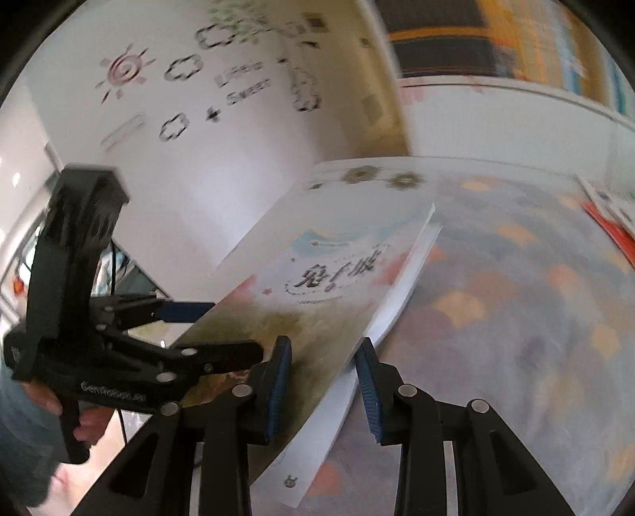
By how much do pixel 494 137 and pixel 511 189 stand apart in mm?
158

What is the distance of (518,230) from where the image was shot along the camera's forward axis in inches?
8.90

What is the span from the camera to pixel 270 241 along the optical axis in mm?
416

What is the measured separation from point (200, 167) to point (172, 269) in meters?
0.582

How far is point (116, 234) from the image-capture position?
845mm

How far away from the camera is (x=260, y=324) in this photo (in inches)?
6.32

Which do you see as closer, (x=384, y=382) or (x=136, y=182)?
(x=384, y=382)

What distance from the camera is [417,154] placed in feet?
1.551

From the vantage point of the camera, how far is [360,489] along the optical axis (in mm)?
131

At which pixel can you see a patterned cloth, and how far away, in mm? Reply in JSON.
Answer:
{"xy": [516, 317], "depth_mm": 168}

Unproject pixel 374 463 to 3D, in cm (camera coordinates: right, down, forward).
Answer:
(4.1, 13.7, 14.3)

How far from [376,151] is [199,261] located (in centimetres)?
211.7

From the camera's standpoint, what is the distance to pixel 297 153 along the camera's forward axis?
164.7 centimetres

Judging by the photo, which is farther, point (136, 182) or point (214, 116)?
point (214, 116)

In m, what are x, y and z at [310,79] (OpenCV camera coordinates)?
(-0.076, -1.689, 1.545)

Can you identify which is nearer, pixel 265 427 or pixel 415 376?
pixel 265 427

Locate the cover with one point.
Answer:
(317, 285)

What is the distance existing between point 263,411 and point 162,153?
134.6 cm

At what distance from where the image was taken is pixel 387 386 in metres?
0.082
